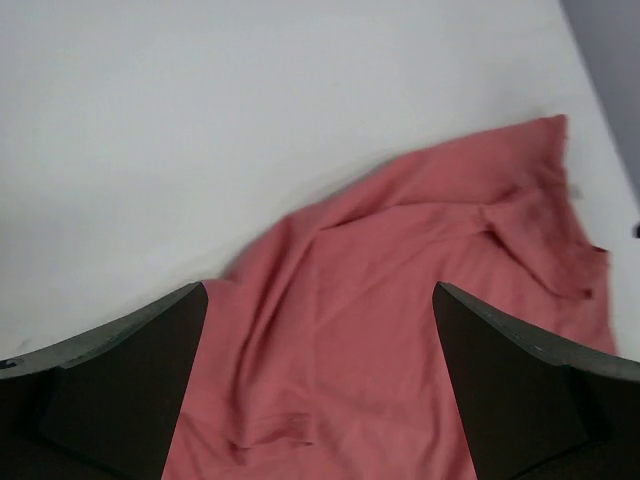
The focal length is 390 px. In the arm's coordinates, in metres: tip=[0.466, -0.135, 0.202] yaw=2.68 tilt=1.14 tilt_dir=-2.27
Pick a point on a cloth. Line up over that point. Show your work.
Cloth: at (318, 382)
Where the gripper would land: (220, 308)
Offset right in the image ≈ 0.088 m
Offset up in the image ≈ -0.061 m
Image right, in the arm's axes = (cos(yaw), sin(yaw)) = (cos(2.68), sin(2.68)) = (-0.895, 0.445)
Image up, in the arm's axes = (-sin(yaw), cos(yaw)) = (-0.445, -0.895)
Move = offset right × image right + offset up × image up = 0.088 × (-0.895, 0.445) + (-0.061) × (-0.445, -0.895) = (-0.052, 0.094) m
New position = tip + move = (0.466, -0.135) + (-0.052, 0.094) = (0.414, -0.041) m
Distance to move = √((-0.052)² + 0.094²) = 0.107 m
Already lined up (within 0.02 m)? 0.107 ≥ 0.02, so no
